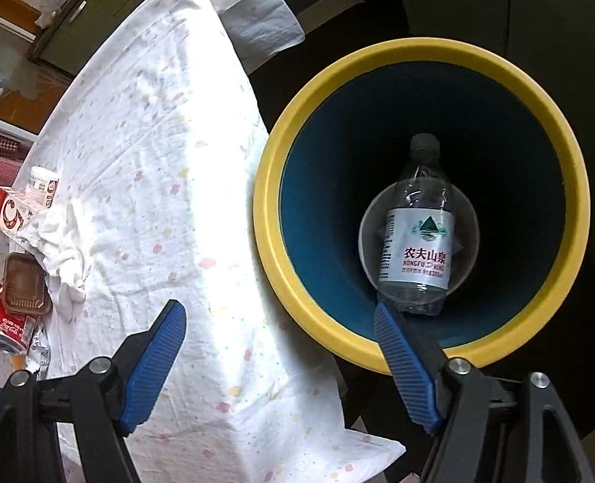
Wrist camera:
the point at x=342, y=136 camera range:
9.9 inches
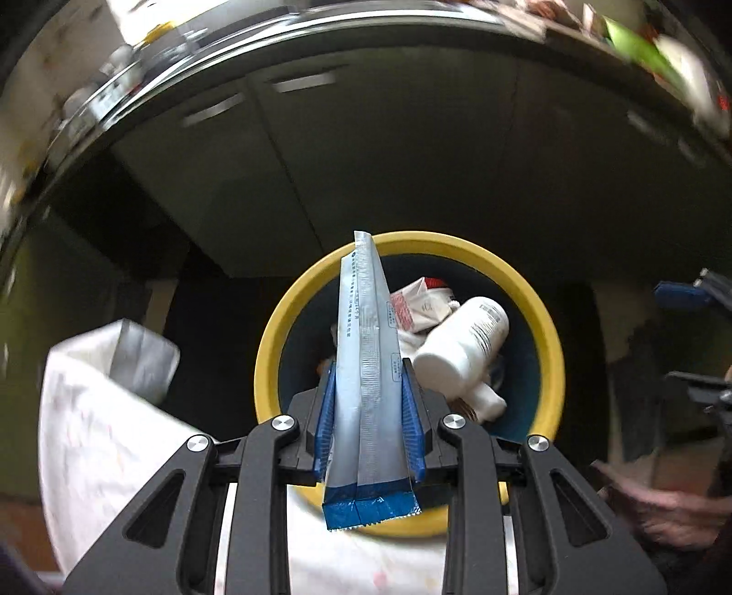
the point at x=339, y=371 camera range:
4.3 inches
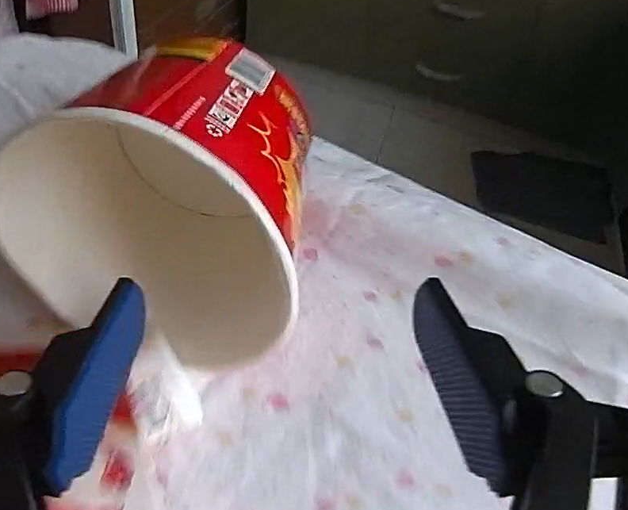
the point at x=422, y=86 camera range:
55.1 inches
